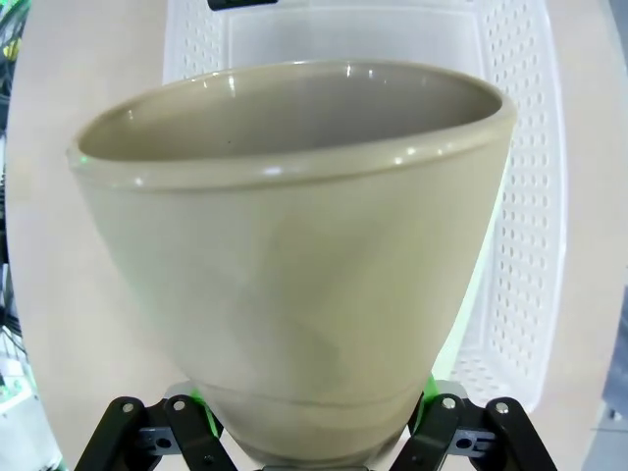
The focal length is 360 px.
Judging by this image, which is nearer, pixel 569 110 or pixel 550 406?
pixel 569 110

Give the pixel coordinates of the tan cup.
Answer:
(294,274)

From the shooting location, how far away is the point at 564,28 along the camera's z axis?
0.682 feet

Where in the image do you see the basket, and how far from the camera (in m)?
[519,196], 0.197 m

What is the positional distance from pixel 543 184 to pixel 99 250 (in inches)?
12.46

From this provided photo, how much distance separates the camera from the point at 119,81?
23.4 centimetres

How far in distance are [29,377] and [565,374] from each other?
2.390 ft

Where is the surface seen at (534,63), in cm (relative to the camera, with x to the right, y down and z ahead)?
(12.6, -10.6, 15.7)

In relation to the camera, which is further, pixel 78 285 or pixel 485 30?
pixel 78 285

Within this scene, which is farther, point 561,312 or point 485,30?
point 561,312

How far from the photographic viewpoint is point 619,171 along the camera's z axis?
0.728 ft

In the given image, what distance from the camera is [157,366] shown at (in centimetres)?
26.4

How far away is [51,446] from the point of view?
0.407 m

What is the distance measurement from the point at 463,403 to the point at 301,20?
10.04 inches

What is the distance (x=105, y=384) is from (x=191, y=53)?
289 mm

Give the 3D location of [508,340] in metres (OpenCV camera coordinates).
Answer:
(0.136, 0.064, 0.219)

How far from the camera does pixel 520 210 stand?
198mm

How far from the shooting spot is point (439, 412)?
0.089 meters

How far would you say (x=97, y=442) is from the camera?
72mm
